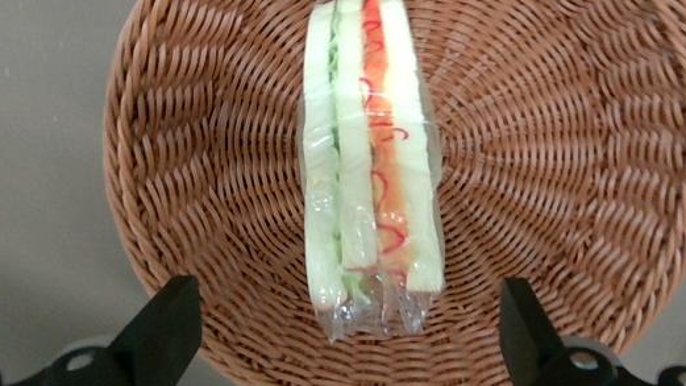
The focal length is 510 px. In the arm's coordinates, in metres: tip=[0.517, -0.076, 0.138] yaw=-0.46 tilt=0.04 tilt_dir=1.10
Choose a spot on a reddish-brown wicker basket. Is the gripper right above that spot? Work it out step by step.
Reddish-brown wicker basket: at (562, 50)
Where the gripper would land: (356, 273)
Error right in the image: about 0.104 m
Error up in the image: about 0.075 m
Image right, in the arm's axes = (cos(yaw), sin(yaw)) = (cos(-0.46), sin(-0.46)) = (0.896, -0.444)
Image up, in the arm's axes = (-sin(yaw), cos(yaw)) = (0.444, 0.896)
Move = error right * image right + error up * image up = 0.104 * (0.896, -0.444) + 0.075 * (0.444, 0.896) = (0.126, 0.021) m
New position = tip + move = (0.517, -0.076) + (0.126, 0.021) = (0.643, -0.055) m
Length of the move = sqrt(0.126^2 + 0.021^2) = 0.128 m
Lined up (within 0.02 m)? 0.128 >= 0.02, so no
